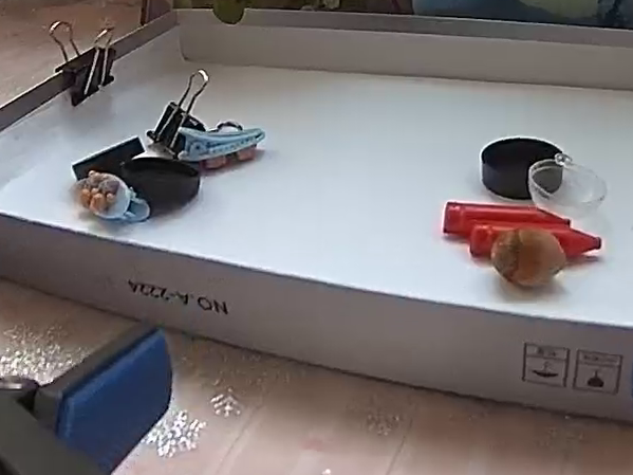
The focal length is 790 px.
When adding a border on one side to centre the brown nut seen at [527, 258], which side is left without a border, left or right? left
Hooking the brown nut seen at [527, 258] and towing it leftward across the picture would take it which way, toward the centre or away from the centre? toward the centre
